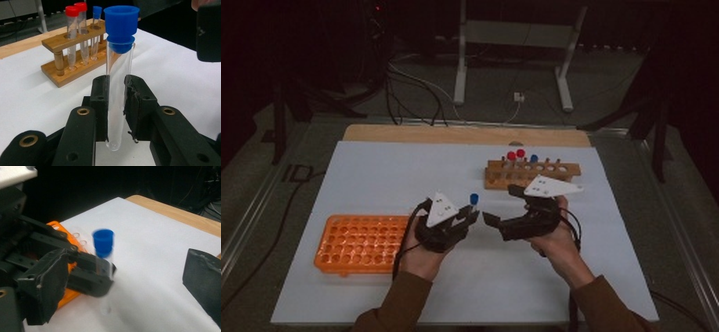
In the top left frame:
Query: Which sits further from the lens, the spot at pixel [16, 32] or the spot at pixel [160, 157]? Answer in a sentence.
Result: Of the spot at pixel [160, 157] and the spot at pixel [16, 32], the one sitting further away is the spot at pixel [16, 32].
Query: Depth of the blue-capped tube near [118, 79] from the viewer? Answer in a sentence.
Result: From where the picture was taken, the blue-capped tube near [118, 79] is about 7.5 cm away.
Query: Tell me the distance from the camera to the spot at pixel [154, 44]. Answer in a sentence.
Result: The picture puts the spot at pixel [154, 44] at a depth of 44.3 cm.
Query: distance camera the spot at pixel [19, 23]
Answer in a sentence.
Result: The camera is separated from the spot at pixel [19, 23] by 189.2 cm.
